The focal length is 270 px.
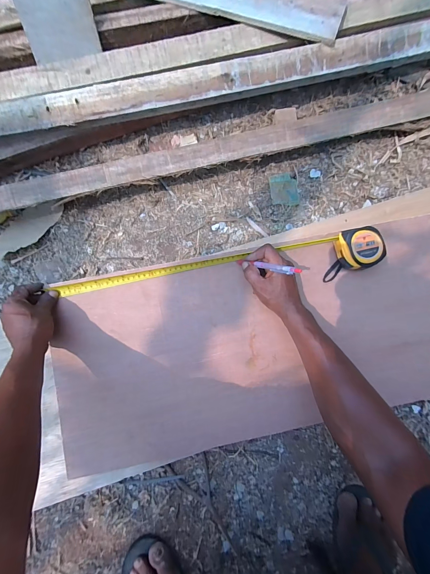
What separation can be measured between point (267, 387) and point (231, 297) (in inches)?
7.11

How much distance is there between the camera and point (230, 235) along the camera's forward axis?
1.900 feet

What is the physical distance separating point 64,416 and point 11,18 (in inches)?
30.27

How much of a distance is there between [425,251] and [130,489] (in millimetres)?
723

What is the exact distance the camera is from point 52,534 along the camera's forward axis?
481 mm

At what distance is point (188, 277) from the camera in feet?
1.651

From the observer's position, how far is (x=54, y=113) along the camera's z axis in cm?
50.3

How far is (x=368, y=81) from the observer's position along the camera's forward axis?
25.25 inches

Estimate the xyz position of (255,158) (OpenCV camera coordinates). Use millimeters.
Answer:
(85, -268, 559)

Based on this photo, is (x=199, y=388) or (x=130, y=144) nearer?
(x=199, y=388)

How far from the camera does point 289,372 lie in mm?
496

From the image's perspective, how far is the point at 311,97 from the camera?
636mm

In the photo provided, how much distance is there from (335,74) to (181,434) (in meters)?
0.787

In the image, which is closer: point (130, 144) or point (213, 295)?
point (213, 295)

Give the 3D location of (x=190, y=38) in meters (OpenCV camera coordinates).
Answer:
(-0.050, -0.504, 0.545)

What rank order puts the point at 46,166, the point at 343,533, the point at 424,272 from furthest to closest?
the point at 46,166
the point at 424,272
the point at 343,533

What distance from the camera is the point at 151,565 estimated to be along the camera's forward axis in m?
0.450

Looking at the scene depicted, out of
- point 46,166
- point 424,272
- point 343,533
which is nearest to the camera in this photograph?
point 343,533

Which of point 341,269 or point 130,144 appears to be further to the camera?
point 130,144

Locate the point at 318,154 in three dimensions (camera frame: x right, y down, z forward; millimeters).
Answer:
(239, -307, 622)

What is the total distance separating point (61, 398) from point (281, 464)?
0.421 metres

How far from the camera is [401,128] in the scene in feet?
1.943

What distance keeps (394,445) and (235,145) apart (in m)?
0.553
